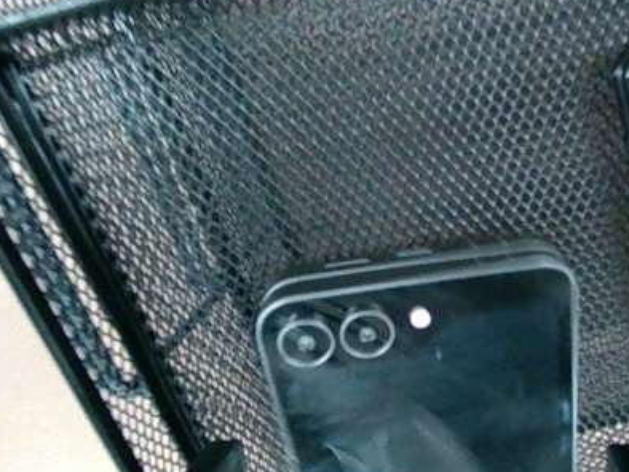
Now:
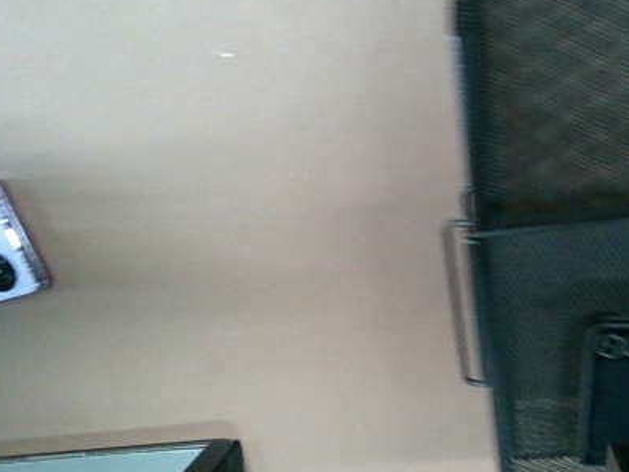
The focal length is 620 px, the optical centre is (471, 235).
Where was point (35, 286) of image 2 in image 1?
out of view
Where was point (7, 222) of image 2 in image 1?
out of view
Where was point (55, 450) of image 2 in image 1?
out of view
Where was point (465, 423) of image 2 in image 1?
hidden
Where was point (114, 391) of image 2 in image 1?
out of view
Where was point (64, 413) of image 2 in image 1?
out of view
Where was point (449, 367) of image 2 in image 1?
hidden
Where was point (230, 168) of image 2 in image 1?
out of view
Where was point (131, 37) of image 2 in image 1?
out of view
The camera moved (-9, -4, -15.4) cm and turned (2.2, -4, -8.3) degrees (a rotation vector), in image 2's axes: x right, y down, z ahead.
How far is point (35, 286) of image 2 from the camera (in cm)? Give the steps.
Same point in image 1: out of view, so can't triangulate
Depth ~ 45.5 cm
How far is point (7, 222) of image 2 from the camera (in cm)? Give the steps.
Same point in image 1: out of view, so can't triangulate
Depth ~ 44.2 cm
